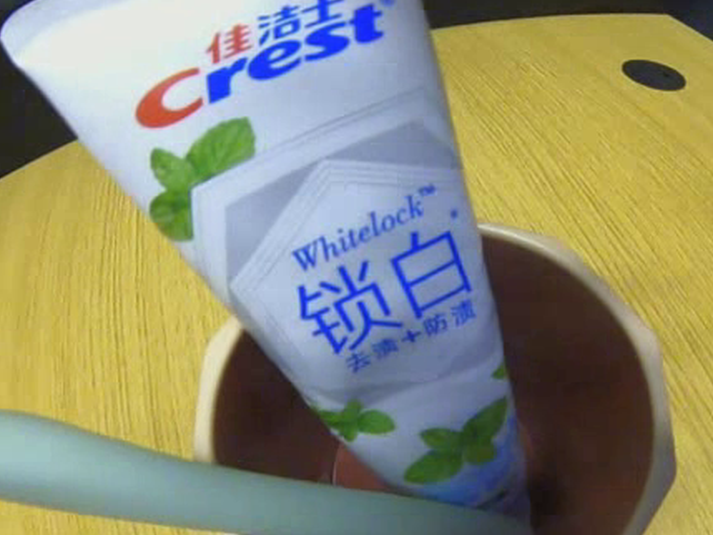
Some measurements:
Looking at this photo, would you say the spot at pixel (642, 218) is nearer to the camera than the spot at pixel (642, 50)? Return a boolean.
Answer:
True
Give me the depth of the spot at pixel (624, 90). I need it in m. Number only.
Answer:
0.407
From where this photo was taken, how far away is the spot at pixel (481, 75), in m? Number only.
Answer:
0.437
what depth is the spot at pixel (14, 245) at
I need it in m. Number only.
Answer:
0.422
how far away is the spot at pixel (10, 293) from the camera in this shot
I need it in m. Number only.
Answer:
0.390
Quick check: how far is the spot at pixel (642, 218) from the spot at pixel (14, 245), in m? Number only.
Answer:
0.515
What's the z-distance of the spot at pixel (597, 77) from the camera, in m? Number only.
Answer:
0.421
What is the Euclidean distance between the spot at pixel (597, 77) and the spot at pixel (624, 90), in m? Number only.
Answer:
0.029
